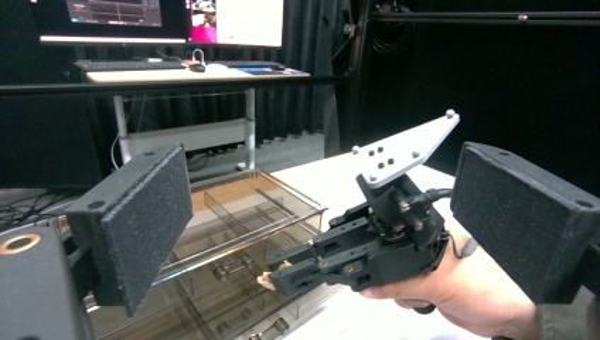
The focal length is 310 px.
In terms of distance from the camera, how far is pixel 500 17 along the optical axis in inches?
39.38

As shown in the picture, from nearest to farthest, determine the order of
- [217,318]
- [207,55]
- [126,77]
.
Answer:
[217,318], [126,77], [207,55]

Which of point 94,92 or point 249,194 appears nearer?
point 249,194

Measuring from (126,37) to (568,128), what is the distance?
1.758 m

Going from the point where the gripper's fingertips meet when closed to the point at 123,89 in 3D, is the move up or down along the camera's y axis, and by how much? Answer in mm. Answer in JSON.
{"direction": "up", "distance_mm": 278}

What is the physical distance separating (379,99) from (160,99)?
4.644 feet

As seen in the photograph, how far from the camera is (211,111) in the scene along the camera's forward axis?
231.8cm

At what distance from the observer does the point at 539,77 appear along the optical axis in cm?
97.0

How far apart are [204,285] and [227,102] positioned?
225.5cm

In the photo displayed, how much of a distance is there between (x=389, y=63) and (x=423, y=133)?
1.403 m

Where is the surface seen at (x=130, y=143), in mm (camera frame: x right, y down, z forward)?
(-897, -140, 1620)

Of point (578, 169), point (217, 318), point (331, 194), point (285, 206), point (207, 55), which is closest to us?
point (217, 318)

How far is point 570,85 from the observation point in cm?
91.0

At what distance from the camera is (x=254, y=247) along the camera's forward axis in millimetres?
282

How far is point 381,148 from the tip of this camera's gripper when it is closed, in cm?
12.7

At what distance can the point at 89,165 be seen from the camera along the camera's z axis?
1571 millimetres

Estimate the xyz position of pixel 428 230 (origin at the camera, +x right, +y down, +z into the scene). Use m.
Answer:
(0.090, 0.042, 0.216)

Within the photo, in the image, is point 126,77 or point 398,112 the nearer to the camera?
point 126,77

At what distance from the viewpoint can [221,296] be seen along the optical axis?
0.271m

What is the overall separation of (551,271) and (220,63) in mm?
1903

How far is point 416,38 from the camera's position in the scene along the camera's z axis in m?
1.340

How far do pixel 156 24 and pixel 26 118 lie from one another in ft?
2.479

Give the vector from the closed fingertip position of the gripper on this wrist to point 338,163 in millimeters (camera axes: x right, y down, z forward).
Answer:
(85, -18, 643)

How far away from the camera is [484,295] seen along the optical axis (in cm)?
22.7

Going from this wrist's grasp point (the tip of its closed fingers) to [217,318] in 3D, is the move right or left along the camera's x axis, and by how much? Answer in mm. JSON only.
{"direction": "left", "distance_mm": 84}

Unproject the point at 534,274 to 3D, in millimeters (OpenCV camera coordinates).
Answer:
(62, 27, 81)

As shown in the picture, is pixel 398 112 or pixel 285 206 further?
pixel 398 112
